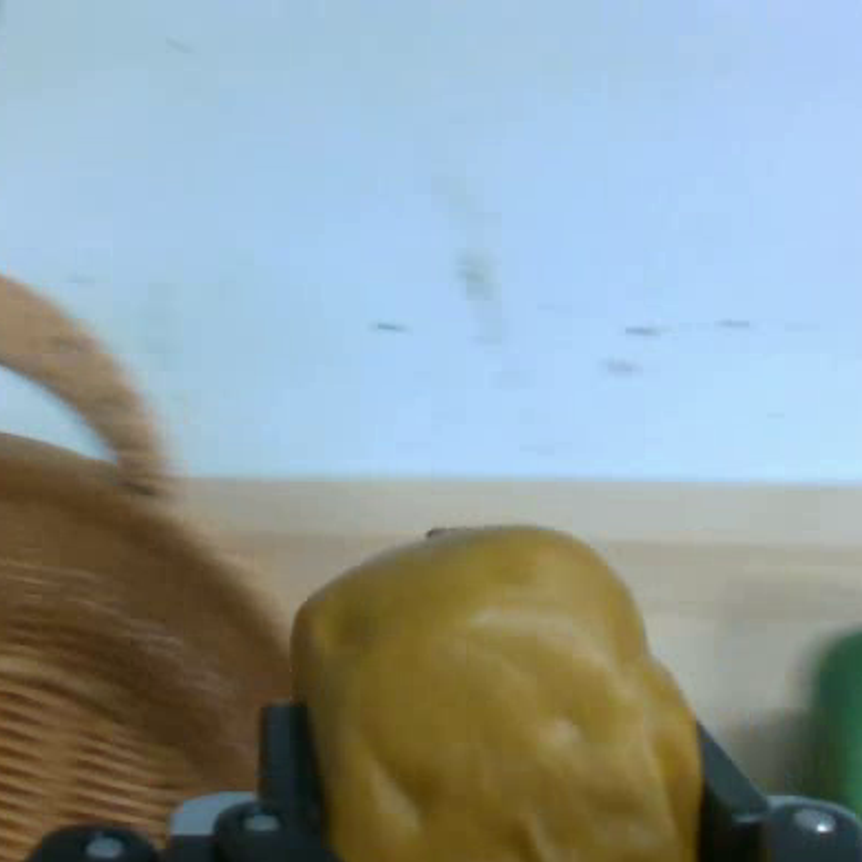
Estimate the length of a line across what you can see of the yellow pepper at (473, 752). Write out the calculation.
Actual size ≈ 4.3 cm
Edges: (317, 752), (699, 752)
Size in pixels = 699 − 317 = 382 px
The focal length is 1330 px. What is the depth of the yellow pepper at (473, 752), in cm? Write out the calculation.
Distance from the camera = focal length × actual size / size in pixels = 1330 × 4.3 / 382 = 15.0 cm
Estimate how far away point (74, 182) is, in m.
0.517
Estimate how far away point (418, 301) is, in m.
0.473
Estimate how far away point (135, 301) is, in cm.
49.0
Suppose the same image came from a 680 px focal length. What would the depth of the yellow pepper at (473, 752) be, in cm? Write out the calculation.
Distance from the camera = focal length × actual size / size in pixels = 680 × 4.3 / 382 = 7.7 cm
